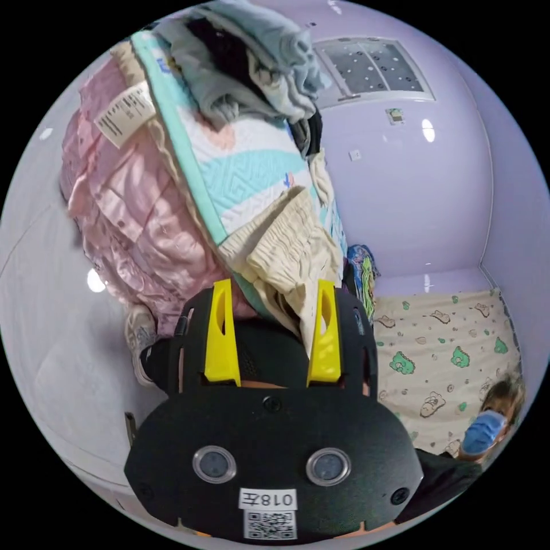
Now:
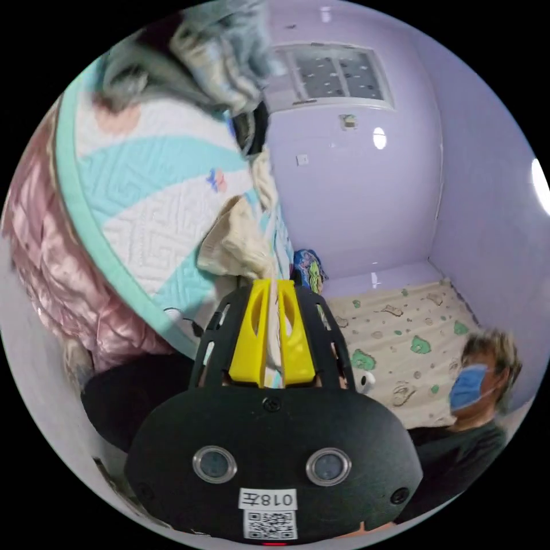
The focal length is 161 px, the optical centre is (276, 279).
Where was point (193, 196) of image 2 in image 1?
[277, 197]
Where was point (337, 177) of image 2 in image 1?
[390, 173]
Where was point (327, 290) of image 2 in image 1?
[379, 287]
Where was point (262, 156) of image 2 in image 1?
[318, 155]
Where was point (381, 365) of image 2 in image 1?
[419, 372]
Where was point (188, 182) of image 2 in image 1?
[274, 186]
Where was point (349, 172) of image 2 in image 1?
[402, 168]
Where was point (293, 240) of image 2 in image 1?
[347, 235]
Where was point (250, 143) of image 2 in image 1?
[308, 145]
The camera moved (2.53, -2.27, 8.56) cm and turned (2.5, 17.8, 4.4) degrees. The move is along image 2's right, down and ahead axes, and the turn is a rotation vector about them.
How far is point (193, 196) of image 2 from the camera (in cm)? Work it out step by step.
Same point in image 1: (277, 197)
Lens distortion: too large to triangulate
Estimated depth ~ 21.4 cm
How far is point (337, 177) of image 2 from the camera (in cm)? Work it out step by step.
Same point in image 1: (390, 173)
Lens distortion: too large to triangulate
Estimated depth ~ 170.5 cm
